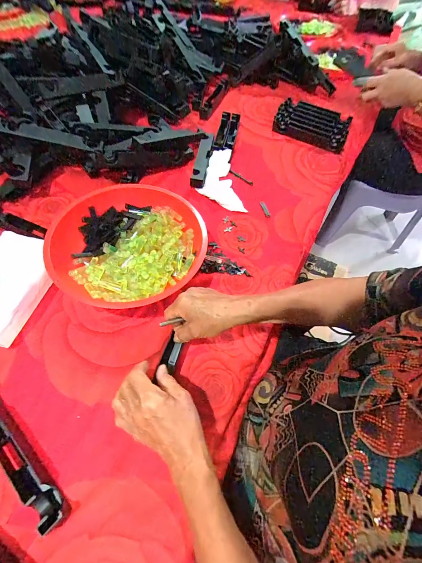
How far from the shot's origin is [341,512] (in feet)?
0.595

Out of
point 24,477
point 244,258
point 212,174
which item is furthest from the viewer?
point 212,174

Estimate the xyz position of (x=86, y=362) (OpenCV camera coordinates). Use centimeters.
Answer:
(-18.4, 12.0, 38.6)

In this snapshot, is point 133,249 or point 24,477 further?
point 133,249

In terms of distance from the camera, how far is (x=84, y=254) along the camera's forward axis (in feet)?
1.495

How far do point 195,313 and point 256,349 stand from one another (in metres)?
0.146

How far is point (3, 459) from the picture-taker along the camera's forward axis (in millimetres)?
310

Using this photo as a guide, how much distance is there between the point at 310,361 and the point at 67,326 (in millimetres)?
371

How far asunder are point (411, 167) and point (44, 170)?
1.064m

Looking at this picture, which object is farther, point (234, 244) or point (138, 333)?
point (234, 244)

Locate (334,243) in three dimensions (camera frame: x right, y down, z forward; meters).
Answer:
(0.559, -0.173, 1.177)

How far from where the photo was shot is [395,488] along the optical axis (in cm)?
16.4

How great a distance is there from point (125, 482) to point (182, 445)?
11.0cm

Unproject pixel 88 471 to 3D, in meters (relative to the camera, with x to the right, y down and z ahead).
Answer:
(-0.150, 0.232, 0.319)

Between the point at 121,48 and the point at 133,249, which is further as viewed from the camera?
the point at 121,48

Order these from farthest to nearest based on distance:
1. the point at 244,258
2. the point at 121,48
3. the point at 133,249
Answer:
the point at 121,48 > the point at 244,258 > the point at 133,249

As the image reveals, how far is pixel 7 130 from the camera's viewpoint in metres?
0.528

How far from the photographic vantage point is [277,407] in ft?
1.106

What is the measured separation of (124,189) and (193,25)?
1076 mm

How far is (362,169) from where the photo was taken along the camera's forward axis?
0.891 meters

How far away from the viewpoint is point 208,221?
55.8 cm

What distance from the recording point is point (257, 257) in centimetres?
51.6

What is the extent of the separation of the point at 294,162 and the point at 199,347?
1.783 feet
